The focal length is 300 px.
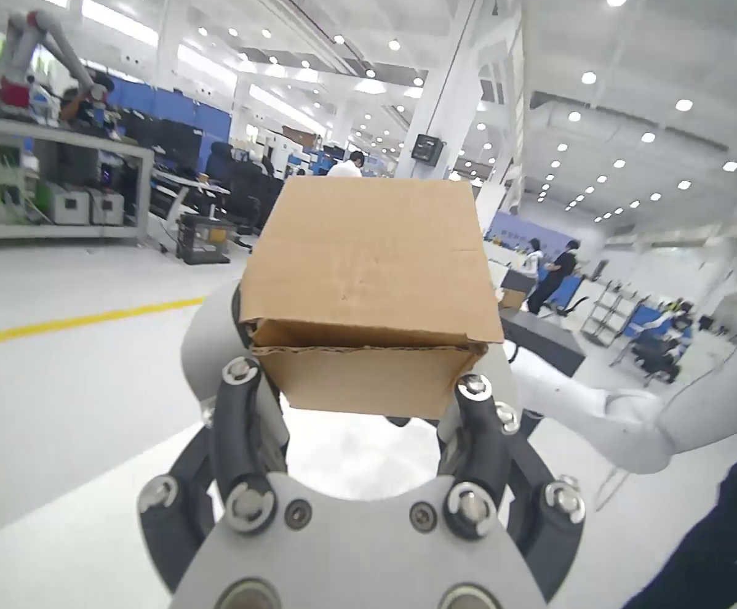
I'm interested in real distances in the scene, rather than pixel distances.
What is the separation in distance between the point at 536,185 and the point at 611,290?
3.27m

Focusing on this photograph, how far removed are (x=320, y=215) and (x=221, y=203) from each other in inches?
142.94

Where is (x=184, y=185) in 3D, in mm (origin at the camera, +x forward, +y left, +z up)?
(2727, 1764, 1143)

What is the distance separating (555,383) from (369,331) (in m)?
0.55

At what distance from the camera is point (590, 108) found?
5.95 m

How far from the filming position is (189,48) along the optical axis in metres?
5.56

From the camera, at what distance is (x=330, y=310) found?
0.09 metres

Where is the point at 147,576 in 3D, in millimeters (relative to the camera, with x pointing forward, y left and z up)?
(317, 272, -334)

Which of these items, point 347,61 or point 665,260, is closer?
point 665,260

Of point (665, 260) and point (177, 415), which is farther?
point (665, 260)

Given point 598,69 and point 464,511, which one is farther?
point 598,69

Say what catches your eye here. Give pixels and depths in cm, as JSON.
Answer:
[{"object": "carton", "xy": [370, 275], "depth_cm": 9.3}]

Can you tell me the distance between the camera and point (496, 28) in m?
5.28

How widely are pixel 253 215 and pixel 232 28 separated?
5.28 m

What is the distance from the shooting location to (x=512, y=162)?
7.55m

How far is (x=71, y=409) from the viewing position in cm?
109.3

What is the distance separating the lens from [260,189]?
4.06 m

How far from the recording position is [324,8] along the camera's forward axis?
5.71m
